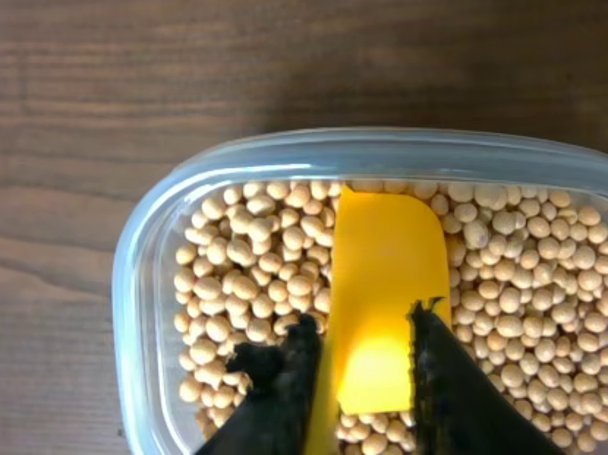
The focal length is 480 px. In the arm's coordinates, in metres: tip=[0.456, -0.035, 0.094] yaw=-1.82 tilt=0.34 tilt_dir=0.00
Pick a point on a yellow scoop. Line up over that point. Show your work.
Yellow scoop: pixel (390, 250)
Going straight down, the gripper lands at: (360, 330)
Error right in the image ≈ 0.006 m
Error up in the image ≈ 0.016 m
Image right, in the arm's axes = (cos(yaw), sin(yaw)) = (cos(-1.82), sin(-1.82)) = (-0.247, -0.969)
Image up, in the arm's axes = (-sin(yaw), cos(yaw)) = (0.969, -0.247)
Move = error right * image right + error up * image up = 0.006 * (-0.247, -0.969) + 0.016 * (0.969, -0.247) = (0.014, -0.010) m
New position = tip + move = (0.456, -0.035) + (0.014, -0.010) = (0.470, -0.045) m
Length of the move = sqrt(0.014^2 + (-0.010)^2) = 0.017 m
Lined up already (within 0.02 m)? 0.017 < 0.02, so yes
